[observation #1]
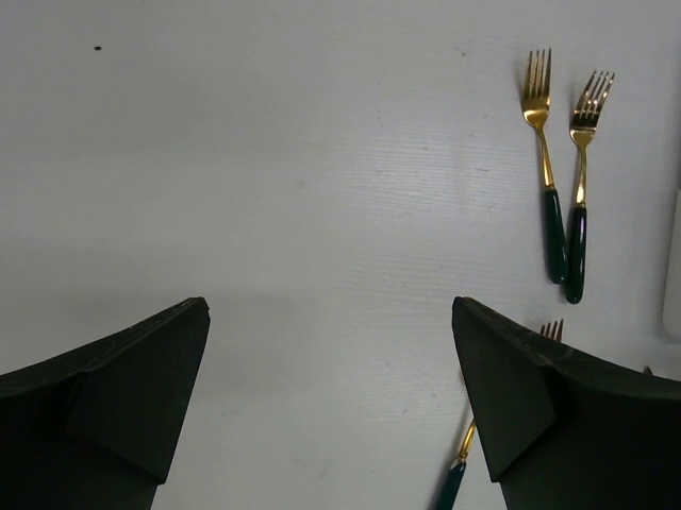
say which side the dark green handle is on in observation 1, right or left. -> right
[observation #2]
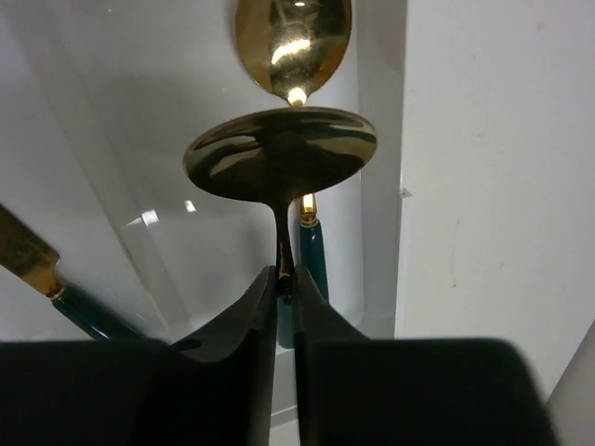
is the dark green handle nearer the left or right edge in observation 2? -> left
